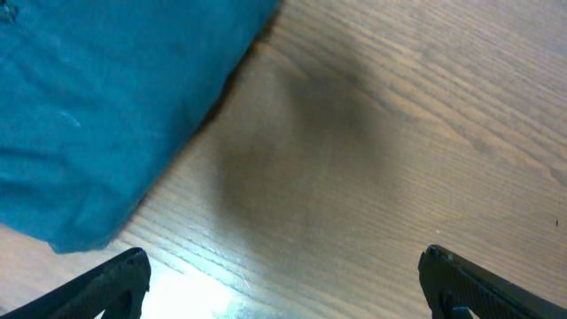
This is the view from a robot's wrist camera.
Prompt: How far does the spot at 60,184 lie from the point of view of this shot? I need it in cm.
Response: 15.7

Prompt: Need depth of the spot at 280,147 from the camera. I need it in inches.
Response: 9.2

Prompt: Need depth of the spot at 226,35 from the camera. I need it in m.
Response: 0.185

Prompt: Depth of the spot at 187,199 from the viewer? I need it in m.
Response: 0.216

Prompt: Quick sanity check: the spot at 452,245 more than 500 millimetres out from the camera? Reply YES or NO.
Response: NO

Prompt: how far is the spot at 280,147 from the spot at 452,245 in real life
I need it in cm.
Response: 16.5

